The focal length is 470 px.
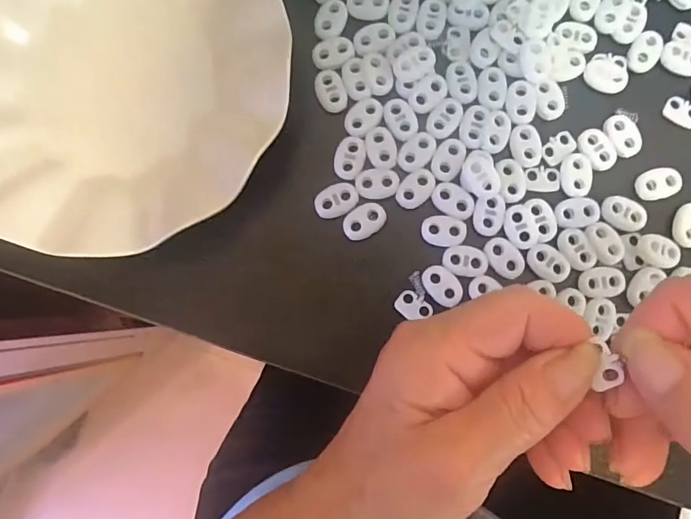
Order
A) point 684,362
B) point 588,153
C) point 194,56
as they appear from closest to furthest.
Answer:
point 684,362
point 588,153
point 194,56

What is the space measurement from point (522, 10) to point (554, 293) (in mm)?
147

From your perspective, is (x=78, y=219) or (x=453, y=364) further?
(x=78, y=219)

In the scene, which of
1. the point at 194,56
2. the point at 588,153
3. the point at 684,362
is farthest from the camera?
the point at 194,56

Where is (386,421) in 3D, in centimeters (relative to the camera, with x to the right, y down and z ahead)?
(1.4, 5.3, 15.6)

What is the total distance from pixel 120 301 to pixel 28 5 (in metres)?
0.160

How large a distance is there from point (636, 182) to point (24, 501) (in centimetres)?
127.2

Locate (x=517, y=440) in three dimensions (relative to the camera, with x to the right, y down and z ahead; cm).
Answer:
(5.5, 5.8, 14.6)

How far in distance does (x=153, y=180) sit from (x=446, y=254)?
0.498ft

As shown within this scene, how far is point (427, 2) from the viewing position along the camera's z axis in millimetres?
249

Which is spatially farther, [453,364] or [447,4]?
[447,4]

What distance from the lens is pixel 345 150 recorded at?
0.798 ft

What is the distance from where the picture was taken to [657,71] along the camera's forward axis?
23.6 centimetres

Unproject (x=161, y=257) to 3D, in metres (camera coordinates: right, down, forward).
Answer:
(-0.092, -0.001, 0.250)

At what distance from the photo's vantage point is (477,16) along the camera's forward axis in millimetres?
246

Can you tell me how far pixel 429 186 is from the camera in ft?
0.784

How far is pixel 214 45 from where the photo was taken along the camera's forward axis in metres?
0.252

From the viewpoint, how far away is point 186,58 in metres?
0.257

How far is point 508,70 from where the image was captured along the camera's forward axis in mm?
242

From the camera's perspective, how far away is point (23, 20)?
259mm

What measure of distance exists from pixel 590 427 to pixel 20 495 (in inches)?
48.57

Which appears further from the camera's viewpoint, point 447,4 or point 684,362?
point 447,4

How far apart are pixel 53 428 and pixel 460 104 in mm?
911
